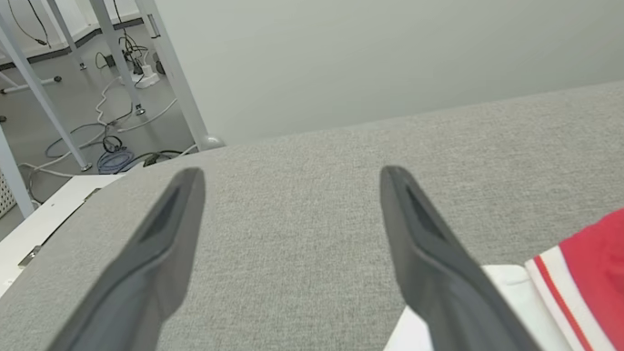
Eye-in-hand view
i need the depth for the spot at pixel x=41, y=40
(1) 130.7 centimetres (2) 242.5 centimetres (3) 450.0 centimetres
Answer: (2) 242.5 centimetres
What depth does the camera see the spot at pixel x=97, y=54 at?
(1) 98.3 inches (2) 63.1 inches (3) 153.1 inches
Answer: (1) 98.3 inches
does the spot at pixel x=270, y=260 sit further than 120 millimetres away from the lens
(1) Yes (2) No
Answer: (1) Yes
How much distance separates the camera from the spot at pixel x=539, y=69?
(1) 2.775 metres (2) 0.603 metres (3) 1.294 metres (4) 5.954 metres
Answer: (2) 0.603 metres
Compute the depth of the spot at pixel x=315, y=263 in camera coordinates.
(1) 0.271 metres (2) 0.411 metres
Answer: (1) 0.271 metres
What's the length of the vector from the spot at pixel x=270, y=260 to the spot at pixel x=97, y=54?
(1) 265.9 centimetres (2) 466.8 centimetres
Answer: (1) 265.9 centimetres
